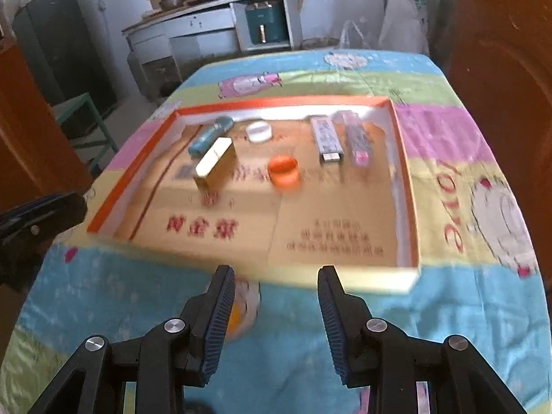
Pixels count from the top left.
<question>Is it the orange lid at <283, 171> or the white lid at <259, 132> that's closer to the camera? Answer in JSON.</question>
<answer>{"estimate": "orange lid"}</answer>
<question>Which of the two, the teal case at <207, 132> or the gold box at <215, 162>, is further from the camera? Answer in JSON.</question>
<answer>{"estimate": "teal case"}</answer>
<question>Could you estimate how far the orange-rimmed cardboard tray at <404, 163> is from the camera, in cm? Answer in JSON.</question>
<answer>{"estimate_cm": 22.8}</answer>
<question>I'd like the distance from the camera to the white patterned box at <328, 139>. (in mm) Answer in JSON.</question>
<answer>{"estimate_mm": 285}</answer>
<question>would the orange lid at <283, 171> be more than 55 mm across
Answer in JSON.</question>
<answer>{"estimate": false}</answer>
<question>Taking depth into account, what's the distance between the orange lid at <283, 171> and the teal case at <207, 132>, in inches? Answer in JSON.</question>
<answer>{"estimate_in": 5.3}</answer>
